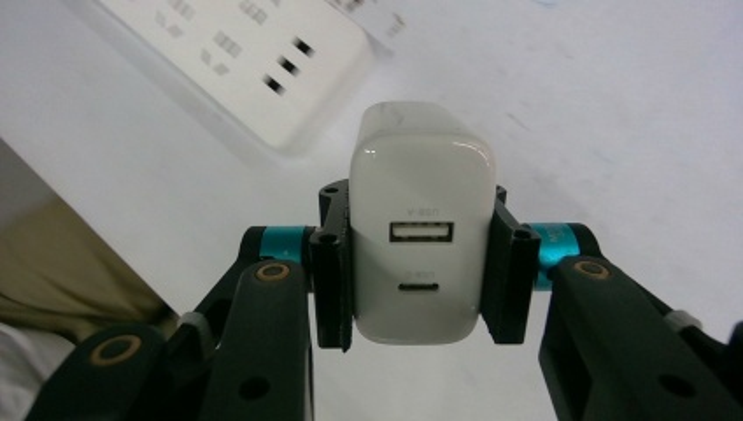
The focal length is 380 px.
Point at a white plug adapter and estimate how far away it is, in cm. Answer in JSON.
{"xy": [421, 179], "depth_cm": 8.5}
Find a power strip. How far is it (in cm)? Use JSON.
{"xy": [274, 55], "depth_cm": 22.6}
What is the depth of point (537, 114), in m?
0.230
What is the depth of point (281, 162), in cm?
25.3
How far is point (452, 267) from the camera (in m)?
0.092
